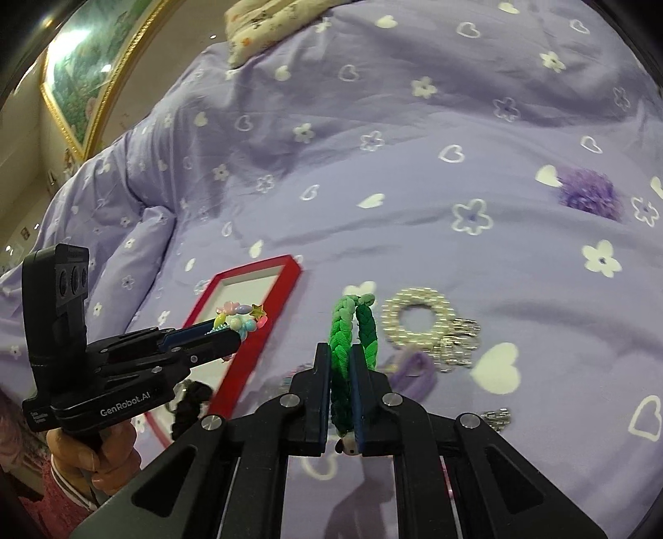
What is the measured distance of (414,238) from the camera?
0.255 metres

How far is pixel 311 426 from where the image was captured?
6.7cm

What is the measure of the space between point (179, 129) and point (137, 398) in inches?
26.38

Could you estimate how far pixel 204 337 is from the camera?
15.8 centimetres

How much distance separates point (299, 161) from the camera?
0.463 meters

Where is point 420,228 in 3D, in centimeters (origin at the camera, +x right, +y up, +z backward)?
(8.9, 6.0, -25.9)

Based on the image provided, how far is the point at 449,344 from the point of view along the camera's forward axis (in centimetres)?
17.3

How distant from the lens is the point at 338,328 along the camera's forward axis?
130 mm

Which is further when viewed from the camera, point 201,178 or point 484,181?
point 201,178

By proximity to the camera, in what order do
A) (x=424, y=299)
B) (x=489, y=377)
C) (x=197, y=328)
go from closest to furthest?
(x=489, y=377) → (x=197, y=328) → (x=424, y=299)

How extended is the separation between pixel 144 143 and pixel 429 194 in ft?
2.806

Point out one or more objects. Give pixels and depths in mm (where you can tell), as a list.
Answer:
- box [289, 282]: 314 mm
- purple pompom [589, 193]
- lilac hair tie [412, 367]
- green braided hair band [346, 328]

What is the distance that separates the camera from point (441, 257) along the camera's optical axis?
0.226 meters

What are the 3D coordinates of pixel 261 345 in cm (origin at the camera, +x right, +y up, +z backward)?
(-8.4, -6.7, -26.9)

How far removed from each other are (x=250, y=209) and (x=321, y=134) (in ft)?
0.712

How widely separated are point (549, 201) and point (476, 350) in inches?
6.92

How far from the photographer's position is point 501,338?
155 mm

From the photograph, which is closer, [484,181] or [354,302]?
[354,302]
